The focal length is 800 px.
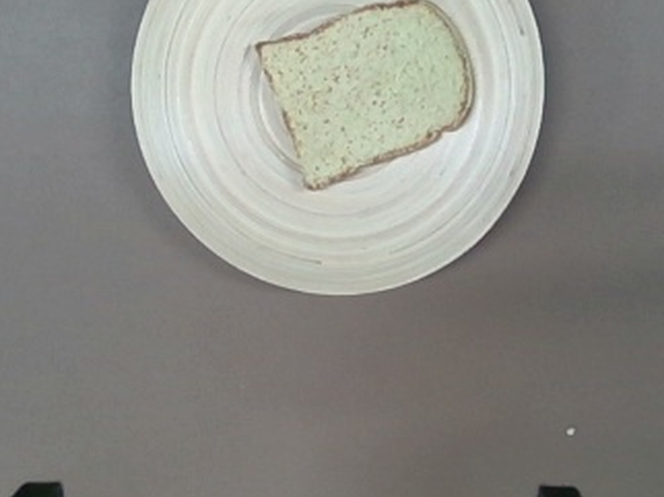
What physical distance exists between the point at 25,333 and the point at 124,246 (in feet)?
0.371

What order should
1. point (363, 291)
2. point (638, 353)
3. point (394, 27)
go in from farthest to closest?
point (638, 353) > point (363, 291) > point (394, 27)

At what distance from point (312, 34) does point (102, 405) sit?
35.3cm

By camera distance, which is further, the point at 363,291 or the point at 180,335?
the point at 180,335

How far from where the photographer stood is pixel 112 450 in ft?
2.253

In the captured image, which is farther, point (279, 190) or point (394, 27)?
point (279, 190)

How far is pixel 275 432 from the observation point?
0.679m

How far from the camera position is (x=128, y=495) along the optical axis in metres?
0.695

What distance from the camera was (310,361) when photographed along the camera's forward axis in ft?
2.188

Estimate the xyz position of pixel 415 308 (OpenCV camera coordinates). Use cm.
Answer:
(6.9, 4.9, 65.5)

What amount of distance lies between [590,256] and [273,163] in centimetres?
26.5

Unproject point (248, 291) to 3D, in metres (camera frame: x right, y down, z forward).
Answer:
(-0.068, 0.035, 0.658)

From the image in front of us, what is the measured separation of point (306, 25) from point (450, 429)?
0.349 m

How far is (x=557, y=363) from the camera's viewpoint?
0.658m

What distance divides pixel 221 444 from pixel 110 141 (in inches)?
10.56

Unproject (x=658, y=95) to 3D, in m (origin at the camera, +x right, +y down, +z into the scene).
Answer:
(0.255, -0.119, 0.612)

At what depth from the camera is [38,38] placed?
622 millimetres

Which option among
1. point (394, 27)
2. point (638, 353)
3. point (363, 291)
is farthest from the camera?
point (638, 353)

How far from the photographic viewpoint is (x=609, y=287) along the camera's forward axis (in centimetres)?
64.4

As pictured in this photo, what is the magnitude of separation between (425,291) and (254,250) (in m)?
0.145

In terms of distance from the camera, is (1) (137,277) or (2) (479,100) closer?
(2) (479,100)

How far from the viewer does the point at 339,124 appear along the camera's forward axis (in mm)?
596

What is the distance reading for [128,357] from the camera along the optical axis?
0.671 meters
